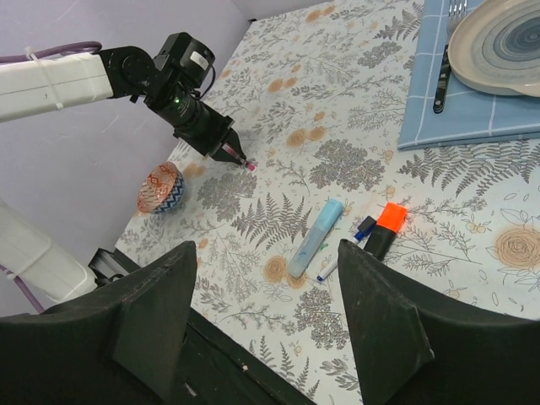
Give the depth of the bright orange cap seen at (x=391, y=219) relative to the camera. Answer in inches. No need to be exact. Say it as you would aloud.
Sixteen inches.
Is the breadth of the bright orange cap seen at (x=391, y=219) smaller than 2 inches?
Yes.
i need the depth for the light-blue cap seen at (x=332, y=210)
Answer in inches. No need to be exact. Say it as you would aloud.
Eighteen inches.
